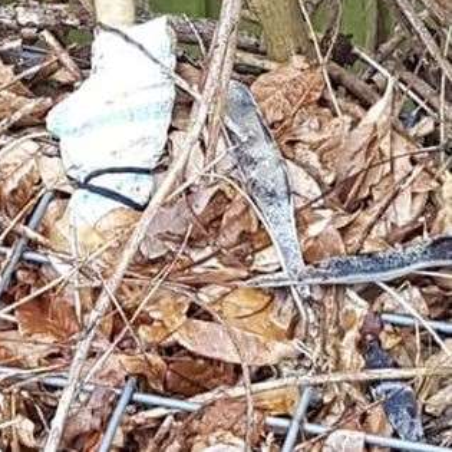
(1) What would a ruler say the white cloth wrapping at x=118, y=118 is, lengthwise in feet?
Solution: 0.5 ft
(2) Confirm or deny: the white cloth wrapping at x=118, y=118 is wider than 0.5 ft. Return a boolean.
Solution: false
